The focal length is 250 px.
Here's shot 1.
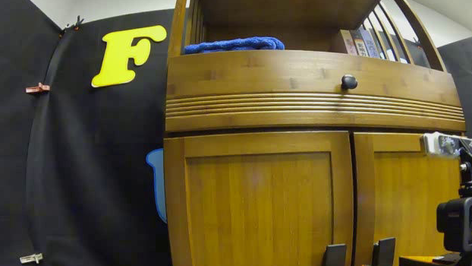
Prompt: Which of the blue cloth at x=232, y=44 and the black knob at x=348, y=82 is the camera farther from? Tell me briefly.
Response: The blue cloth, I'd say.

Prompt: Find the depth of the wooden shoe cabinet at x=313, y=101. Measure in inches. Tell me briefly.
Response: Maybe 14.0 inches.

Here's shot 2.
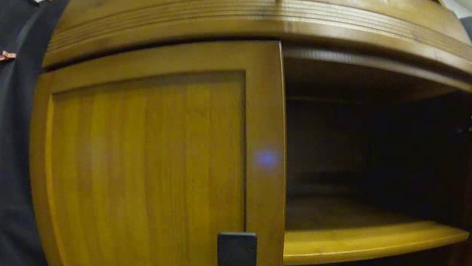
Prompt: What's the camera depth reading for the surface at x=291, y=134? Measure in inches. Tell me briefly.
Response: About 21.7 inches.

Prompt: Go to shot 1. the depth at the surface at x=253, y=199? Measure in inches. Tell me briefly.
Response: About 12.8 inches from the camera.

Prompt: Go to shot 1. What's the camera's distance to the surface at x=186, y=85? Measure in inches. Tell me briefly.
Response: Close to 14.8 inches.

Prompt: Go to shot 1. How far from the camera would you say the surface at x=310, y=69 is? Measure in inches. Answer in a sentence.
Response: It's 14.7 inches away.

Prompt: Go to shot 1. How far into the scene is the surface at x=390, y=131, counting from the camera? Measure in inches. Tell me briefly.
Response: 13.4 inches or so.

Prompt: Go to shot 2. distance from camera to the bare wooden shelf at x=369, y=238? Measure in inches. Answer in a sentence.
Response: It's 8.8 inches away.

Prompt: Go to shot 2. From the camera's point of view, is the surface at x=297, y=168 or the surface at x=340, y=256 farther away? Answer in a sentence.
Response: It's the surface at x=297, y=168.

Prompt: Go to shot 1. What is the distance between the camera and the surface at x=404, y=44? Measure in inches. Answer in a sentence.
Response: The depth is 20.2 inches.

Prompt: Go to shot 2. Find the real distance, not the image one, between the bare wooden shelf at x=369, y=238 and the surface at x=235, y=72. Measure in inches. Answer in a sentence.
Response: I get 9.8 inches.

